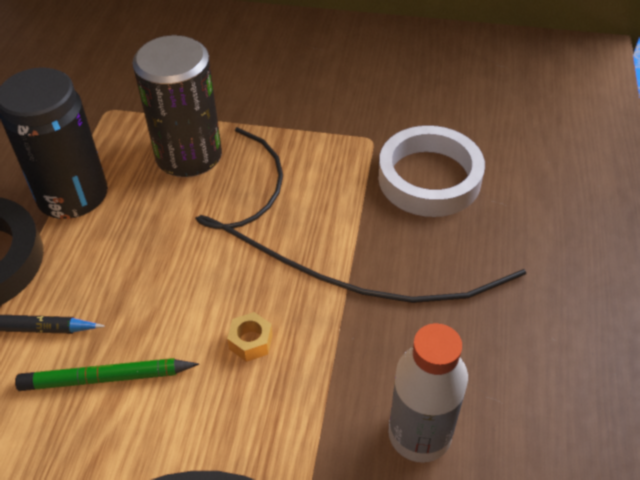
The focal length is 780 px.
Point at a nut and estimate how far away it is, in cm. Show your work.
Pixel: (245, 327)
Opposite edges: (228, 343), (271, 330)
Size in the image = √((271 - 228)² + (343 - 330)²) = 45 px
Real size ≈ 3.5 cm
Depth = focal length · real size / size in the image = 780 · 3.5 / 45 = 60.7 cm
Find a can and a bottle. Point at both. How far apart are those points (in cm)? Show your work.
Can: pixel (179, 105), depth ≈ 67.9 cm
Bottle: pixel (428, 394), depth ≈ 49.7 cm
Difference in the image plane ≈ 29.0 cm
Depth difference = 67.9 - 49.7 = 18.2 cm
Straight-line distance = √(difference in the image plane² + depth difference²) = √(29.0² + 18.2²) = 34.2 cm
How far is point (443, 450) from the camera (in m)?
0.56
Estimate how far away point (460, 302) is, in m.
0.66
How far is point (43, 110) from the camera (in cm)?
62.2
